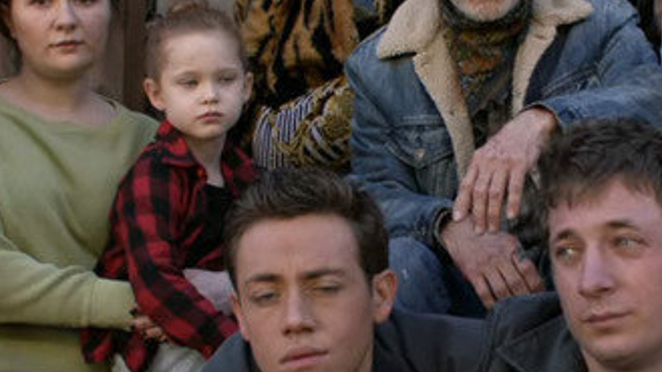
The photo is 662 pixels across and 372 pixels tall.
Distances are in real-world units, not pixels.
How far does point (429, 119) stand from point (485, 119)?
0.13 m

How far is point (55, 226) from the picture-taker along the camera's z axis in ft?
9.77

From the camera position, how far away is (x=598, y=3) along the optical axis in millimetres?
3148

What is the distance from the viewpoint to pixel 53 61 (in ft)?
10.1

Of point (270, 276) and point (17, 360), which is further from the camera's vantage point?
point (17, 360)

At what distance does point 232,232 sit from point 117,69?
135 cm

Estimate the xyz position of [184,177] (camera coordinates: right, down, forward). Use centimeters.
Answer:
(-32, -2, 300)

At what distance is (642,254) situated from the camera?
2.10 m

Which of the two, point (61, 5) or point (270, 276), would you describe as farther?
point (61, 5)

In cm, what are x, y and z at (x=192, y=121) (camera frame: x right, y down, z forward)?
(-31, -14, 306)

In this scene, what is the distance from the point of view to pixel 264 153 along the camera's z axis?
360 cm

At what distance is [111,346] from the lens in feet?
9.37

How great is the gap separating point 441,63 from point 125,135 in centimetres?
75

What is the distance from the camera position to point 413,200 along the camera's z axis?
292 cm

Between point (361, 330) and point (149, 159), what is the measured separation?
0.95 m

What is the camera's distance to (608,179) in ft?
7.01

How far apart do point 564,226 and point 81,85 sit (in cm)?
144

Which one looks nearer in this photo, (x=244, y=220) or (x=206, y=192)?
(x=244, y=220)

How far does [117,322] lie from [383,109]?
79 centimetres

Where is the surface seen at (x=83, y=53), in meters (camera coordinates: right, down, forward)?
(-0.55, -0.30, 3.08)

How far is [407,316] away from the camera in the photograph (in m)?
2.41
